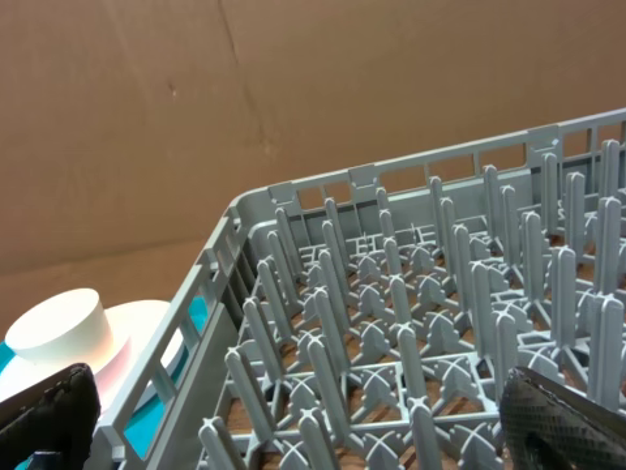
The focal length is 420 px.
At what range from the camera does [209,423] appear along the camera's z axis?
0.21 meters

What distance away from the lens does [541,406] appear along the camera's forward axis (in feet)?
0.27

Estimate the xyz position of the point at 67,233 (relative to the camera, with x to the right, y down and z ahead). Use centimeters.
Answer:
(-42.7, -0.3, 71.5)

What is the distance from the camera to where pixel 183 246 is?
0.67 m

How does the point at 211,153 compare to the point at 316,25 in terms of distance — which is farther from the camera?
the point at 211,153

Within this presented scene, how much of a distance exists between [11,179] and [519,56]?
0.78 m

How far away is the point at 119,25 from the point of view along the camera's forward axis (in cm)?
54.0

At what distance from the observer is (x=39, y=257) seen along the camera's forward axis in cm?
75.0

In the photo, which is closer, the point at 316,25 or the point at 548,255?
the point at 548,255

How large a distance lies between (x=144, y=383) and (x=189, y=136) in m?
0.43

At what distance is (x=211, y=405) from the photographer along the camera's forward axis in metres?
0.32

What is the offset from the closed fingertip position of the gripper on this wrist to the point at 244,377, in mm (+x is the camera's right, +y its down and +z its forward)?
(-39, 55, 169)

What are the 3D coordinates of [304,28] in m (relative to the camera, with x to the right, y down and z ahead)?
(-0.011, -0.255, 0.519)

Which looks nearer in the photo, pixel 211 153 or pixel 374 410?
pixel 374 410

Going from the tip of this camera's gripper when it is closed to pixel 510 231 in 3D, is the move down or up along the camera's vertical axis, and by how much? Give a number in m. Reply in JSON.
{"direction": "up", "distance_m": 0.037}

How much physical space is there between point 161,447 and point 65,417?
20.5 centimetres

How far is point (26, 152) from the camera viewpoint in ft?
2.13

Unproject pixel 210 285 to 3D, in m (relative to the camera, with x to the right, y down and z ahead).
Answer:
(-0.090, 0.044, 0.369)

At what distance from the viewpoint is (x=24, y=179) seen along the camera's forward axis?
2.214 feet

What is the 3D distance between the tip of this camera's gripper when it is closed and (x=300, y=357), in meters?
0.27

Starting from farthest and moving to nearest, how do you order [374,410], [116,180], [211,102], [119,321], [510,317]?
[116,180] → [211,102] → [119,321] → [374,410] → [510,317]

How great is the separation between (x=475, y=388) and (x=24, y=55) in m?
0.69

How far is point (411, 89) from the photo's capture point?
1.770ft

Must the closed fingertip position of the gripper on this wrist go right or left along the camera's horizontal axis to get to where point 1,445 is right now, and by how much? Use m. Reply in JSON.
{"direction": "left", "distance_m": 0.045}

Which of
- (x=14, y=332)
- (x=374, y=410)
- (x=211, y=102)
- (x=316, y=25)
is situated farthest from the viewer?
(x=211, y=102)

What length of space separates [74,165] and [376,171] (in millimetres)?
481

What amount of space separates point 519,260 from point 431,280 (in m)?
0.08
